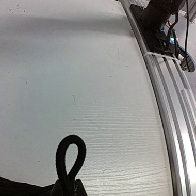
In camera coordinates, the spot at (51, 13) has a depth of 0.359 meters.
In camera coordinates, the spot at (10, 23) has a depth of 0.304 meters.
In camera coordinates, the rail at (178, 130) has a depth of 0.276 meters.
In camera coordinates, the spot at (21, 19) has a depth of 0.320 meters.
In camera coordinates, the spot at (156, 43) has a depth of 0.375 meters.
